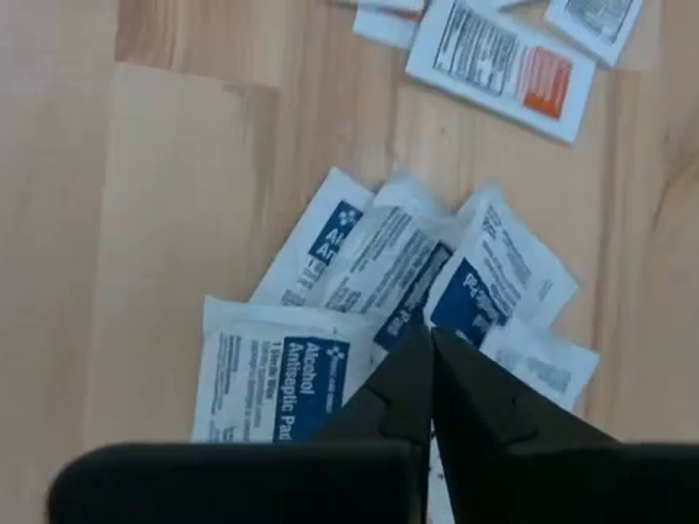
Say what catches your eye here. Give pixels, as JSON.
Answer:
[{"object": "dark blue band", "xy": [420, 291]}]

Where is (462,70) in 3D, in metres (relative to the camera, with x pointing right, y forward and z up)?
(0.036, 0.146, 0.060)

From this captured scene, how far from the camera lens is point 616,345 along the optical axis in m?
0.16

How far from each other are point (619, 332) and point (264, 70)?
14.6cm

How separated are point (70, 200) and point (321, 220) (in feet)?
0.21

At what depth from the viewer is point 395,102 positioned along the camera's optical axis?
0.473ft

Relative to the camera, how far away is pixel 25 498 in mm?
126

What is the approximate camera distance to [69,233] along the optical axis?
128 mm

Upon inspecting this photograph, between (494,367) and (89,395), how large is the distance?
0.347ft

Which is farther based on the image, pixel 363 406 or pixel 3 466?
pixel 3 466

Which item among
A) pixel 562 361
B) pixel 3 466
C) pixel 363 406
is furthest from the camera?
pixel 562 361

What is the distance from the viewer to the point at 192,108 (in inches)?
5.25

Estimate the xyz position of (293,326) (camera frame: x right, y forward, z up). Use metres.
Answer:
(-0.015, 0.134, -0.018)

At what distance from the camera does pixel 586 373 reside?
0.16 metres

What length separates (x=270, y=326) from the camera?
0.436 feet

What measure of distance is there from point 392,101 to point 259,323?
7.7cm

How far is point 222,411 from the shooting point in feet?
0.43

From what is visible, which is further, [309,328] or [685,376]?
[685,376]
